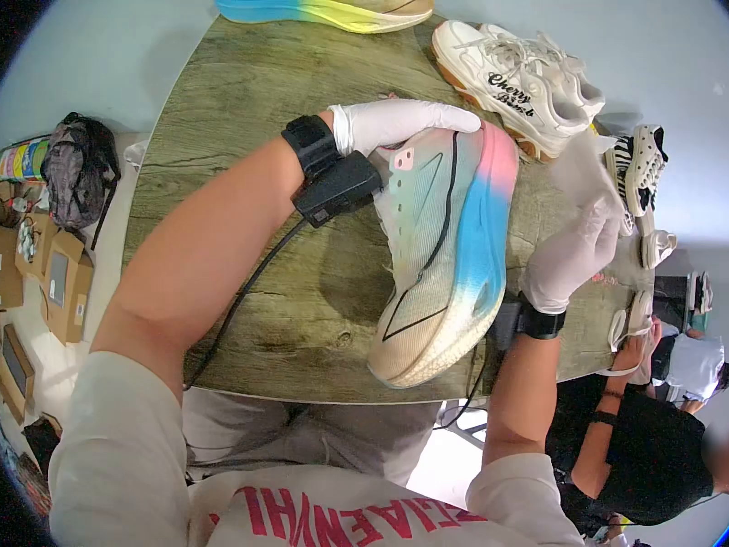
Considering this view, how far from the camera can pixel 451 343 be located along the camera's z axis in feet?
0.617

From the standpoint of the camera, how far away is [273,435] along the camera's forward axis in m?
0.363

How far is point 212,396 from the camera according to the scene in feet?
1.134

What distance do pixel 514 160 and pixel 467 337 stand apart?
0.188 meters

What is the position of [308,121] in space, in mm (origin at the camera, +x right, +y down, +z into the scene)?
(-50, -129, 212)

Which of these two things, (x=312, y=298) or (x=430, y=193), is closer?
(x=430, y=193)

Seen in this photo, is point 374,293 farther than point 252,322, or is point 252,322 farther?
point 374,293

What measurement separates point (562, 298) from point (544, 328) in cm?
3.9

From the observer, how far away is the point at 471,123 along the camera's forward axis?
0.214 meters

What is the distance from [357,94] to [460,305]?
263 mm

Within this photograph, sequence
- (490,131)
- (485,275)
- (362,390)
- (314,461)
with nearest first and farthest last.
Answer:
(485,275) → (490,131) → (362,390) → (314,461)

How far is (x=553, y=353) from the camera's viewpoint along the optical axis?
0.269 metres

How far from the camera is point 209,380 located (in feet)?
0.807

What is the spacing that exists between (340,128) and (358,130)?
0.052 ft

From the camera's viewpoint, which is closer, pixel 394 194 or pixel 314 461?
pixel 394 194

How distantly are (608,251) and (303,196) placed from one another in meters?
0.296

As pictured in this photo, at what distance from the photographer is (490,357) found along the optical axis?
320 millimetres

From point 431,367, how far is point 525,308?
14.9cm

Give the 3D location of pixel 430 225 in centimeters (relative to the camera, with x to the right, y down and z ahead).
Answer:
(5.1, -3.7, 20.9)

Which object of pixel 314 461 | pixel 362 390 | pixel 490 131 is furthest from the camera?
pixel 314 461

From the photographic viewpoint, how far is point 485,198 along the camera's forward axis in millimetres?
233

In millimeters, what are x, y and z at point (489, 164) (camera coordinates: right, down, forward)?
(118, -105, 234)

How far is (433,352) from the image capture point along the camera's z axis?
19.0 cm
